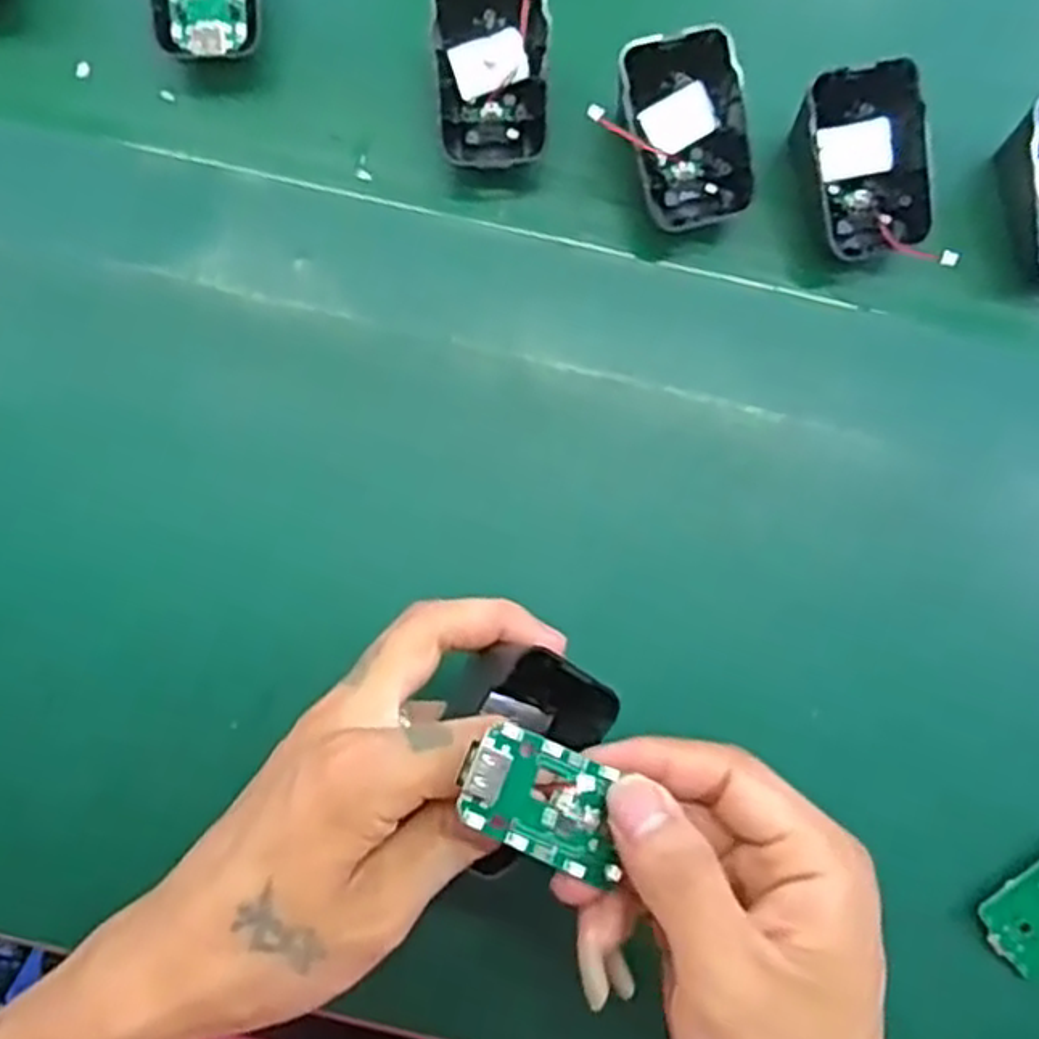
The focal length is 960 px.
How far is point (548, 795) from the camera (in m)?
0.263
